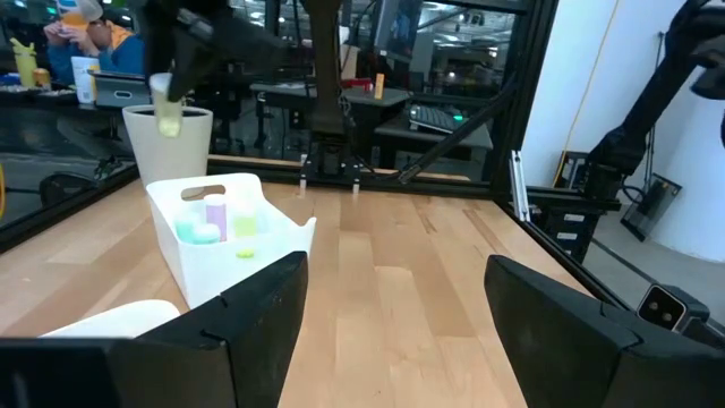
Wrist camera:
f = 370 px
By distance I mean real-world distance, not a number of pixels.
(1) Any idea how far the spot at pixel x=445, y=330 is from the spot at pixel x=0, y=143?
Solution: Around 413.9 centimetres.
(2) So which is further, the spot at pixel x=572, y=64 or the spot at pixel x=445, y=330?
Solution: the spot at pixel x=572, y=64
(3) depth from camera for the spot at pixel x=0, y=143
Solution: 302.0 centimetres, roughly.
(4) Has the spot at pixel x=108, y=84 got more than 80 centimetres of space between it and the camera?
Solution: Yep.
(5) how far away is the spot at pixel x=331, y=163 from the camera in this shot
Solution: About 75.2 centimetres.
(6) Give me the direct distance from the spot at pixel x=108, y=84 to the spot at pixel x=442, y=147.
Solution: About 176.6 centimetres apart.
